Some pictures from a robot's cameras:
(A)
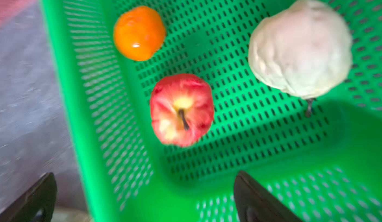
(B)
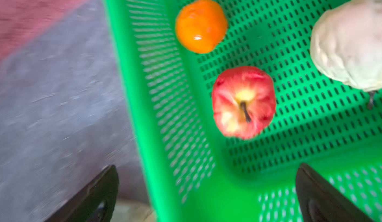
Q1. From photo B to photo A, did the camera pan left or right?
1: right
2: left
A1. 1

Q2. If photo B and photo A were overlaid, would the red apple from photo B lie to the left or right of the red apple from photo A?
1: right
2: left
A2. 1

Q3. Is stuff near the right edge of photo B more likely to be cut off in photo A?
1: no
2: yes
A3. 1

